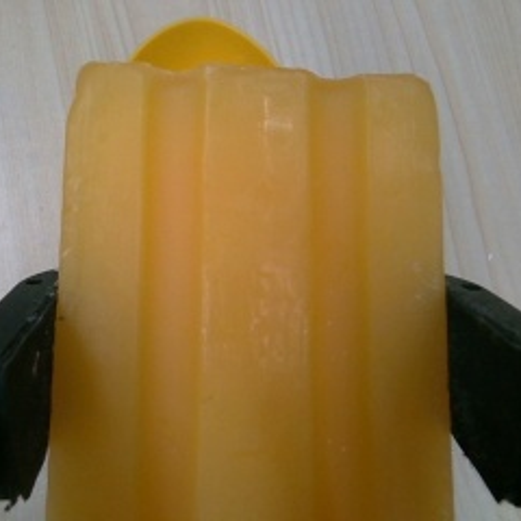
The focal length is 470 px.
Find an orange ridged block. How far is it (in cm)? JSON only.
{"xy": [250, 354], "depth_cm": 7.8}
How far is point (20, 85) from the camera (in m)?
0.22
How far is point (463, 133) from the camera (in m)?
0.23
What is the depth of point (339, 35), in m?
0.23
